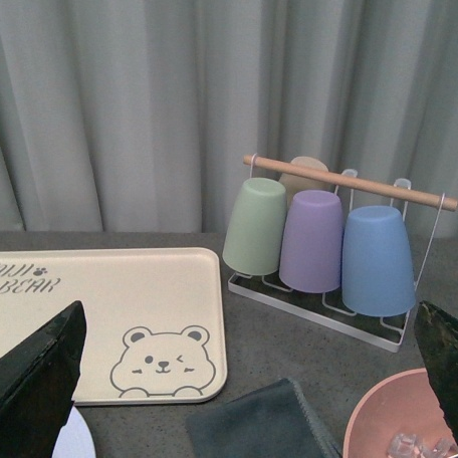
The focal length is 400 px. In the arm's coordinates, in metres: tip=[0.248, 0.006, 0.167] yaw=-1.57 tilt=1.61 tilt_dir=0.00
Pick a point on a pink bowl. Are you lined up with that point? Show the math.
Pink bowl: at (373, 428)
Going straight down, the gripper lands: below the picture
Offset right in the picture: about 0.114 m
Offset up in the picture: about 0.123 m
Picture right, in the arm's axes = (cos(yaw), sin(yaw)) = (cos(-1.57), sin(-1.57)) = (0.001, -1.000)
Picture up, in the arm's axes = (-sin(yaw), cos(yaw)) = (1.000, 0.001)
Move = offset right * picture right + offset up * picture up = 0.114 * (0.001, -1.000) + 0.123 * (1.000, 0.001) = (0.123, -0.114) m
Goal = tip + move = (0.248, 0.006) + (0.123, -0.114) = (0.371, -0.108) m
Length of the move = sqrt(0.123^2 + (-0.114)^2) = 0.168 m
Lined up (within 0.02 m)? 0.168 >= 0.02, so no
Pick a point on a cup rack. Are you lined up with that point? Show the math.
Cup rack: at (325, 309)
Going straight down, the gripper lands: below the picture
Offset right in the picture: about 0.132 m
Offset up in the picture: about 0.321 m
Picture right, in the arm's axes = (cos(yaw), sin(yaw)) = (cos(-1.57), sin(-1.57)) = (0.001, -1.000)
Picture up, in the arm's axes = (-sin(yaw), cos(yaw)) = (1.000, 0.001)
Move = offset right * picture right + offset up * picture up = 0.132 * (0.001, -1.000) + 0.321 * (1.000, 0.001) = (0.321, -0.132) m
Goal = tip + move = (0.248, 0.006) + (0.321, -0.132) = (0.569, -0.126) m
Length of the move = sqrt(0.321^2 + (-0.132)^2) = 0.347 m
Lined up (within 0.02 m)? 0.347 >= 0.02, so no
